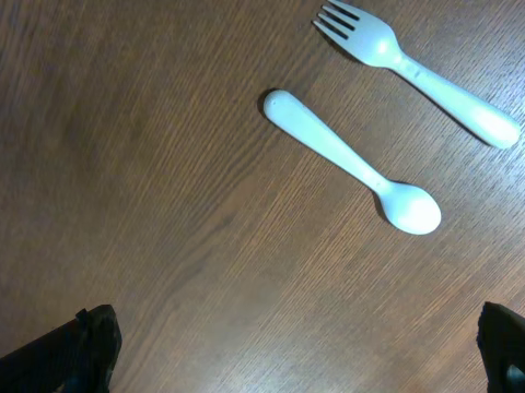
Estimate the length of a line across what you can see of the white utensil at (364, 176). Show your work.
Physical size ~ 15.4 cm
Endpoints: (265, 104), (435, 227)
Size in the image = sqrt((435 - 265)**2 + (227 - 104)**2) = 210 px
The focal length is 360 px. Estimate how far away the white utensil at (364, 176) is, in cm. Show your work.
Distance from the camera = focal length * physical size / size in the image = 360 * 15.4 / 210 = 26.4 cm
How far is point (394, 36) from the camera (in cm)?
22.0
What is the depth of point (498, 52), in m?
0.230
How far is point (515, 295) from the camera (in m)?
0.294
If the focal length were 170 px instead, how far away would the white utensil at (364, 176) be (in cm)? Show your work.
Distance from the camera = focal length * physical size / size in the image = 170 * 15.4 / 210 = 12.5 cm
